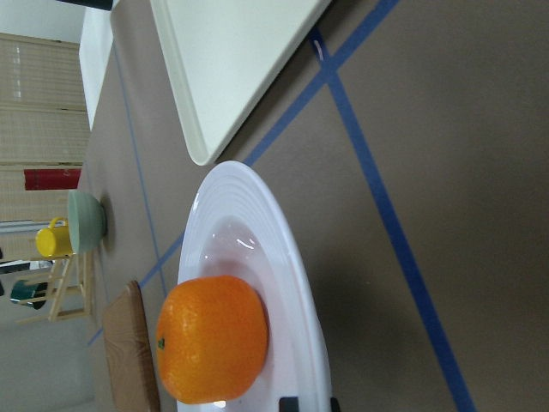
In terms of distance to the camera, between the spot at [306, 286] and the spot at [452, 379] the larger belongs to the spot at [452, 379].
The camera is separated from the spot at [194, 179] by 42.9 centimeters.
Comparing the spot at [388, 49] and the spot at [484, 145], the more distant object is the spot at [388, 49].
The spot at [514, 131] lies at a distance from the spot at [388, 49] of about 7.9 centimeters.
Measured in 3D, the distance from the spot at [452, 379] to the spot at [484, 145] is 10.9 centimeters.
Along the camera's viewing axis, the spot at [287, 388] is 18.3 centimeters out.
